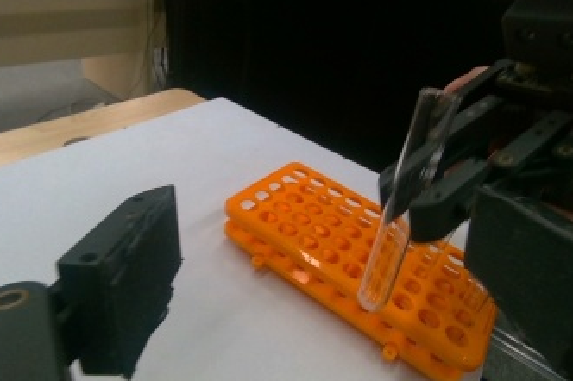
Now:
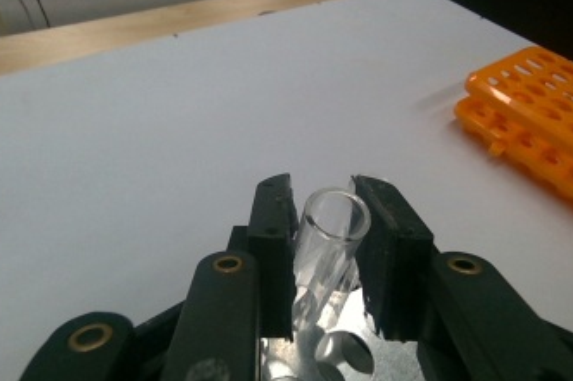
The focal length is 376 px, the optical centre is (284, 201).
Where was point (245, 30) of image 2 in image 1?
[36, 166]
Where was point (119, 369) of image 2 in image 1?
on the gripper
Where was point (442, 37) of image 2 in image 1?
[239, 149]
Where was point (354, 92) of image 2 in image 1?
hidden
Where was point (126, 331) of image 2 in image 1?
on the gripper
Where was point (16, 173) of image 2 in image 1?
out of view
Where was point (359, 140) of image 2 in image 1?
hidden
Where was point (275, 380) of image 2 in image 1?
out of view
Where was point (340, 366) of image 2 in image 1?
out of view
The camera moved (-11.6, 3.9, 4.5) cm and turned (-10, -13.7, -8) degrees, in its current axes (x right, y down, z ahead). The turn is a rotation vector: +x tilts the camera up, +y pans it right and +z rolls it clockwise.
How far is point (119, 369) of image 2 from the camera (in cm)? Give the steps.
Same point in image 1: it moves with the camera, so can't triangulate
Depth by eye ≈ 5.3 cm
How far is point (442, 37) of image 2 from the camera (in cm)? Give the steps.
Same point in image 1: (239, 149)
Lens distortion: small
Corrected for the turn = (239, 149) rotated by (10, 13.7, 8) degrees = (342, 80)
Parallax in x = 342 - 442 = -100 px
Pixels from centre = 342 - 284 = 58 px
Depth = (focal length * move right - pixels from centre * move ahead) / parallax = (376 * (-11.6) - 58 * 4.5) / (-100) = (-4361.6 - 261) / (-100) = -4622.6 / (-100) = 46.2 cm
